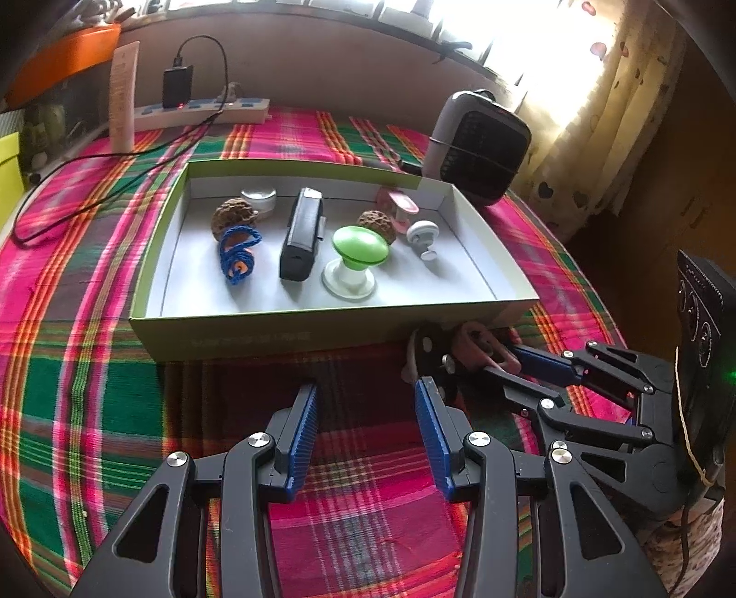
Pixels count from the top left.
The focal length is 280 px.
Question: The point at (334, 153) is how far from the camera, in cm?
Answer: about 29.7 centimetres

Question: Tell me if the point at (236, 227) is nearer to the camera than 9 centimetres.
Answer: nope

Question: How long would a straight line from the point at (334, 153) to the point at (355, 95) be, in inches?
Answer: about 11.5 inches

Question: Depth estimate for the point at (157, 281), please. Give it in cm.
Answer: about 12.0 centimetres

